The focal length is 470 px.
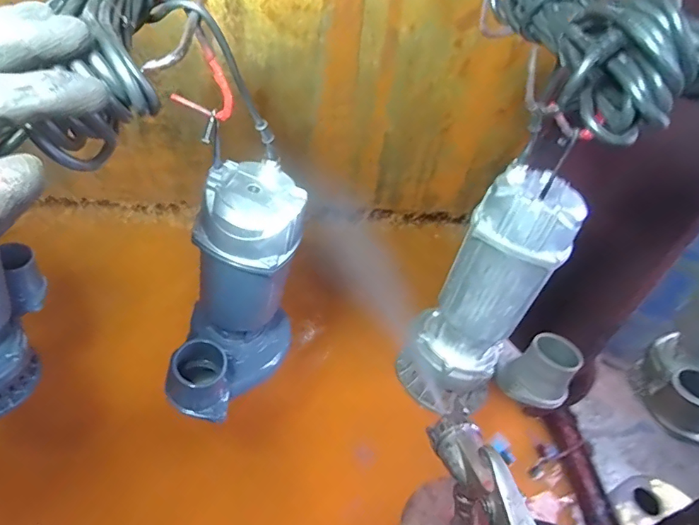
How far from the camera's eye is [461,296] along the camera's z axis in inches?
27.33

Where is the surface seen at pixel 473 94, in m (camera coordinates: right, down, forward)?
(0.328, -0.449, 1.282)

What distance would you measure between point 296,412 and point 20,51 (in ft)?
3.591

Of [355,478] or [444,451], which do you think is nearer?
[444,451]

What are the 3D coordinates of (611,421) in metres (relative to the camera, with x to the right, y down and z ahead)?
(1.037, 0.633, 1.955)

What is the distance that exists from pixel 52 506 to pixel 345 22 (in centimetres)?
137.3

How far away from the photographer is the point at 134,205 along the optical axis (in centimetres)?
167.3

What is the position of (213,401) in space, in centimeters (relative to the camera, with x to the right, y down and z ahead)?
(-19.2, 19.5, 64.4)

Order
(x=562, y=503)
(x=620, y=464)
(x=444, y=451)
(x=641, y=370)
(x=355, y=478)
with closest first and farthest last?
(x=444, y=451)
(x=641, y=370)
(x=355, y=478)
(x=562, y=503)
(x=620, y=464)

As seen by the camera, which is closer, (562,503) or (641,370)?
(641,370)

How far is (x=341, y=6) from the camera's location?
1.106 metres

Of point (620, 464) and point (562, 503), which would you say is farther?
point (620, 464)

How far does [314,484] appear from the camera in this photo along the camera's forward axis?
1125mm

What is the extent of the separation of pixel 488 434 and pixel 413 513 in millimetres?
1074

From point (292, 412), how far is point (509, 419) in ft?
2.050

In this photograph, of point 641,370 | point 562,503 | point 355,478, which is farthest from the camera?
point 562,503

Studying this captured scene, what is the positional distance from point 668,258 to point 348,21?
34.43 inches

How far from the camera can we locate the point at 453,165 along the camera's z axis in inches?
57.00

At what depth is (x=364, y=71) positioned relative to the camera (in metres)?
1.232

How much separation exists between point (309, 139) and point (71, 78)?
1169 mm

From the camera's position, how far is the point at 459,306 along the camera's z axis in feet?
2.301

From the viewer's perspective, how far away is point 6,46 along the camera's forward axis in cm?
22.2

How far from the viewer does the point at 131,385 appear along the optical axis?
50.48 inches
